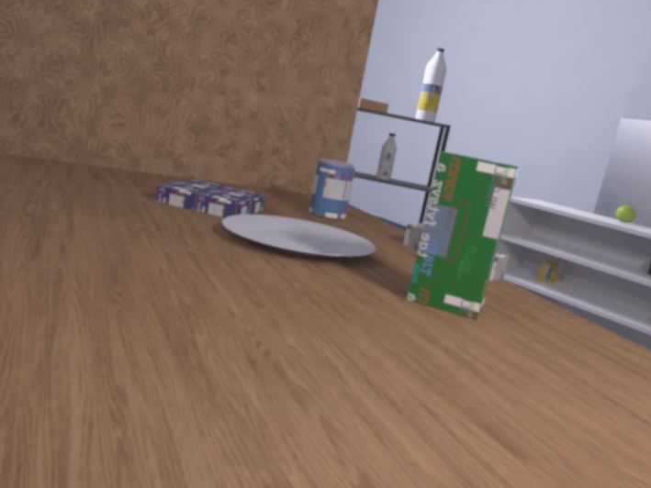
Which is at less depth: the can at (331, 189) or the spot at pixel (8, 282)?

The spot at pixel (8, 282)

Okay, the box at (461, 233) versus the plate at (298, 236): which one's closer to the camera?

The box

Which of these is closer to the viewer: the spot at pixel (308, 224) or the spot at pixel (488, 271)?

The spot at pixel (488, 271)

How much farther than the spot at pixel (425, 409) is the spot at pixel (345, 164) from the camera (centimetres)? Spell it out.

Sixty-nine centimetres

At what distance from the camera does the spot at pixel (321, 171) appear (centimetres)? Spell it out.

One hundred eleven centimetres

How far does the spot at pixel (251, 180) lie from the point of view of this shot (centimetres)? Spell it out.

One hundred thirty-six centimetres

what's the real distance the box at (461, 233) to the plate at (298, 236)
Use centimetres. Spell it out.

Thirty-two centimetres

